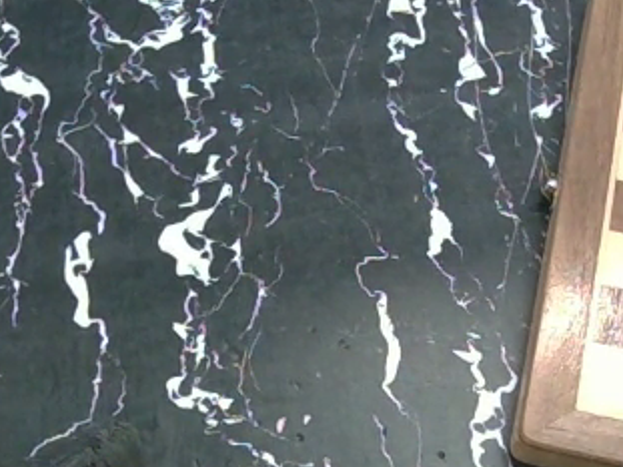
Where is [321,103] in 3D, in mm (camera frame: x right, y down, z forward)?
(7, -69, 483)

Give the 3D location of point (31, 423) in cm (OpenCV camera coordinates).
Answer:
(-12.4, 8.5, 39.2)

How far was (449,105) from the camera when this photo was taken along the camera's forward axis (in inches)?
18.89

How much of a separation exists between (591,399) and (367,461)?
102 millimetres

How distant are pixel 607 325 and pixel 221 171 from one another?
210 millimetres

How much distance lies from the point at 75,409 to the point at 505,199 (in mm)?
233

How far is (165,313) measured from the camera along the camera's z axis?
0.418 meters

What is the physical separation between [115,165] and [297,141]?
95 mm

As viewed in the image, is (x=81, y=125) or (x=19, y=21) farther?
(x=19, y=21)

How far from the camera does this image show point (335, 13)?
51.7 centimetres

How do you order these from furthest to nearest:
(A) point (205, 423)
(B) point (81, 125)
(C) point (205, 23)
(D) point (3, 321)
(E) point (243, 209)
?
(C) point (205, 23) → (B) point (81, 125) → (E) point (243, 209) → (D) point (3, 321) → (A) point (205, 423)

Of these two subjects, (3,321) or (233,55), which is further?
(233,55)

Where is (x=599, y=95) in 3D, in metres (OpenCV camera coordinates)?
(0.151, -0.072, 0.449)

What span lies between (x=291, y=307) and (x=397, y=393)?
0.067 m

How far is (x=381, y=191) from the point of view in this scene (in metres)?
0.451

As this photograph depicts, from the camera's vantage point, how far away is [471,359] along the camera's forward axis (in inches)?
15.68

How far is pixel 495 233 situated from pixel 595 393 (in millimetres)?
106

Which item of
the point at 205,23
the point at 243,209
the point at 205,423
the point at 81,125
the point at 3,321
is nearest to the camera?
the point at 205,423

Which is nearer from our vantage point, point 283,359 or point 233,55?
point 283,359

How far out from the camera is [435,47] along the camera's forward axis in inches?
19.75

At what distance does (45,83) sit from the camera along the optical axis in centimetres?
49.6

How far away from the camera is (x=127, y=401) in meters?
0.395

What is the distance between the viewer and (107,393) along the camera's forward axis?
39.7 centimetres
